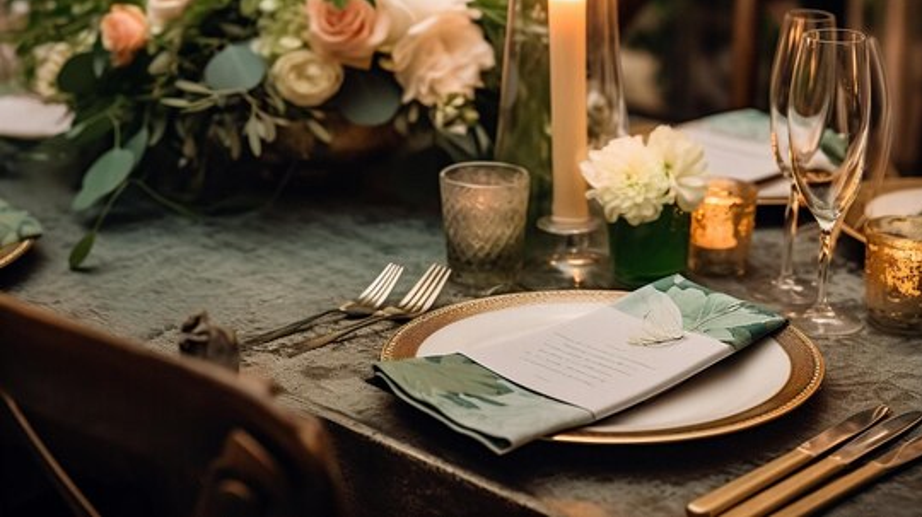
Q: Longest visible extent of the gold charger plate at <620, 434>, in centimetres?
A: 27.9 centimetres.
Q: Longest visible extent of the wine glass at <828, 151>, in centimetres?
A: 22.0 centimetres.
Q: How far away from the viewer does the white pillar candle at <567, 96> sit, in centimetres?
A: It's roughly 172.8 centimetres from the lens.
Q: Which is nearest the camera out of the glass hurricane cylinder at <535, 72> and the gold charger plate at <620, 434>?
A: Looks like the gold charger plate.
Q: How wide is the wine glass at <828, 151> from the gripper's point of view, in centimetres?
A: Best guess: 5.4 centimetres.
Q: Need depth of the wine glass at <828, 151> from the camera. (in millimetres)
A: Its depth is about 1583 millimetres.
